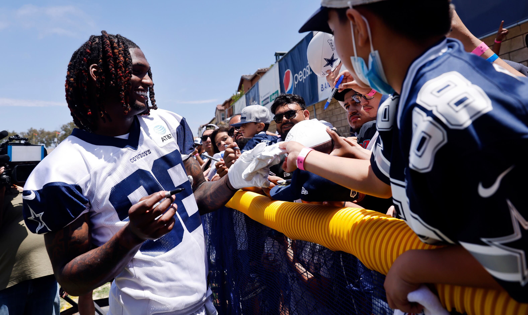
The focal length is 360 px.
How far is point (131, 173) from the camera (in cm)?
96.0
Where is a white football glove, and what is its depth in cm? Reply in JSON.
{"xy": [243, 166], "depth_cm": 108.2}
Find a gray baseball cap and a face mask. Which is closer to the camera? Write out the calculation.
Gray baseball cap: at (254, 115), depth ≈ 249.1 cm
Face mask: at (373, 67), depth ≈ 62.2 cm
Comparison: 62.2 < 249.1
Closer to the camera: face mask
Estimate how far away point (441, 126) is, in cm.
49.2
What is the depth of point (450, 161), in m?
0.497
